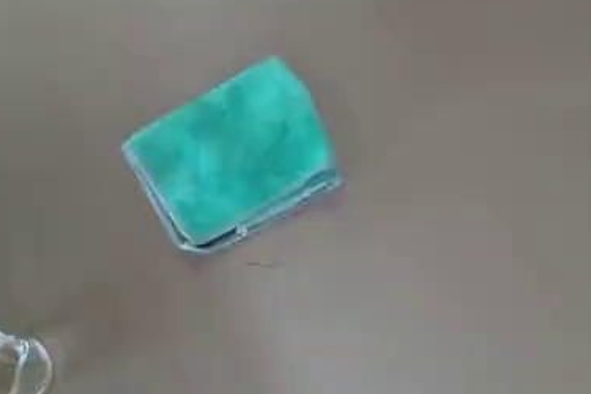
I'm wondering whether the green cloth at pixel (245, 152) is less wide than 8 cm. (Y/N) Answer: N.
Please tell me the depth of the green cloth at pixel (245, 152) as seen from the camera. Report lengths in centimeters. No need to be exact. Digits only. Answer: 48
